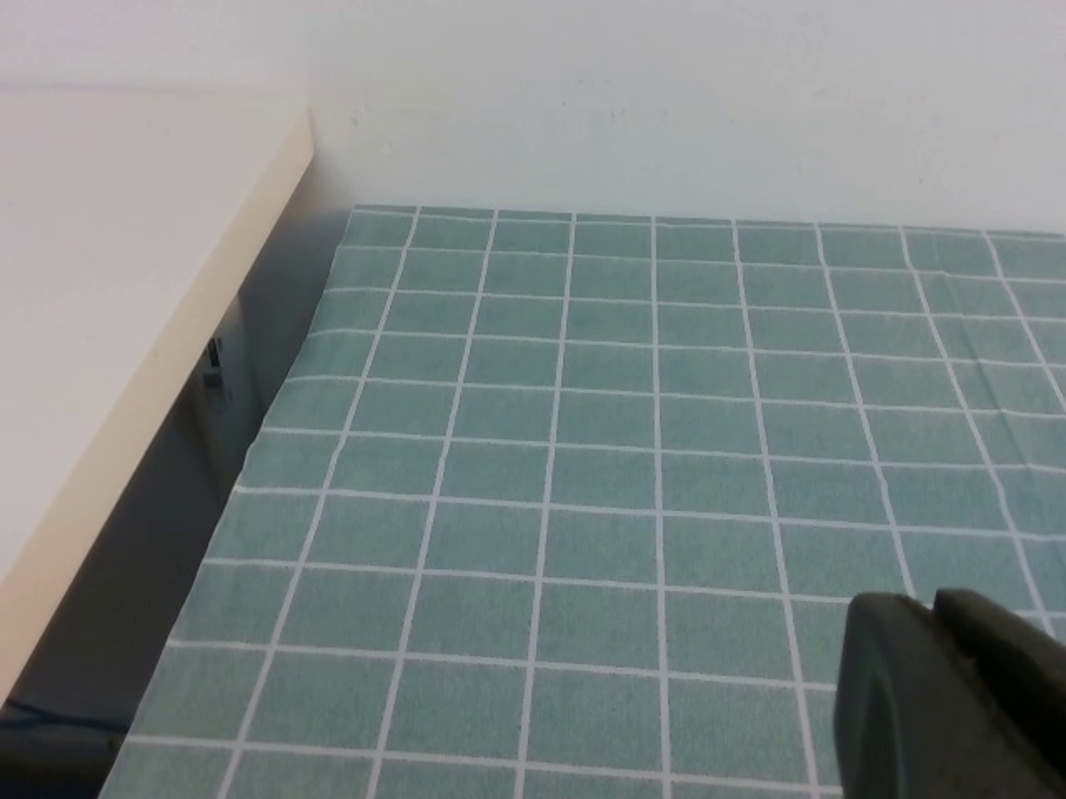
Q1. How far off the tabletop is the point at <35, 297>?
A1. It's 2 inches up.

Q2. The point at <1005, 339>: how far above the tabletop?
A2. Its height is 0 inches.

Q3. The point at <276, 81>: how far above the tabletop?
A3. Its height is 3 inches.

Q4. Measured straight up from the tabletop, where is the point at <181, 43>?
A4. Its height is 4 inches.

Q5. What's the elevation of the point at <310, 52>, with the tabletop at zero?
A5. Its height is 3 inches.

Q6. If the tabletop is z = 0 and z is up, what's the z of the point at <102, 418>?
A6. It's 2 inches up.

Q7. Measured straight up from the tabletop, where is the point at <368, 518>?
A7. It's 0 inches up.

